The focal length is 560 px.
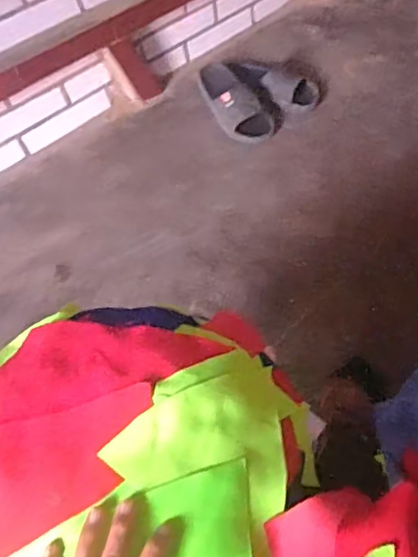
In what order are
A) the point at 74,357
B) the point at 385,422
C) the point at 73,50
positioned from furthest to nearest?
the point at 73,50
the point at 385,422
the point at 74,357

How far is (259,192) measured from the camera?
1.248 meters

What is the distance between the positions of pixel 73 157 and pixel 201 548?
3.514 ft

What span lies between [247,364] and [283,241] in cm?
65.0

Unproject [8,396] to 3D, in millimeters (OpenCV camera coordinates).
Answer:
(-182, 106, 561)

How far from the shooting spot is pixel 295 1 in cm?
156.3

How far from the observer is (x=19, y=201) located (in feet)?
4.256

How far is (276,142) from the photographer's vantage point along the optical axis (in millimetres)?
1319

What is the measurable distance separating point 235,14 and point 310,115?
38.6cm

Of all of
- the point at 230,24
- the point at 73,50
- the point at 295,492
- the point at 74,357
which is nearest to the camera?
the point at 295,492

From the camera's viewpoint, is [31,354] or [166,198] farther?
[166,198]

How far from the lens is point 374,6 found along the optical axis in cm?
152.2

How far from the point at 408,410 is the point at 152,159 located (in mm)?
797

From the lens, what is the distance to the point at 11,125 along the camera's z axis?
1.278m

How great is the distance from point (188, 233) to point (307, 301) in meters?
0.292

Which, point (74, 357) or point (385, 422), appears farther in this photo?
point (385, 422)

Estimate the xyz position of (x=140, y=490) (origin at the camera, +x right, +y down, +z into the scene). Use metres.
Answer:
(-0.054, 0.171, 0.493)

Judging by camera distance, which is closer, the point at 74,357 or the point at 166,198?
the point at 74,357

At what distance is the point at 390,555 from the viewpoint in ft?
1.376

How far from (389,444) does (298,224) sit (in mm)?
498

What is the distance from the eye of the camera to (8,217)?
127.5 centimetres

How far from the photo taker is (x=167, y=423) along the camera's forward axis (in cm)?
51.8

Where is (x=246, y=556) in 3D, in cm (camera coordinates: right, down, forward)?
(3.3, 21.8, 47.4)
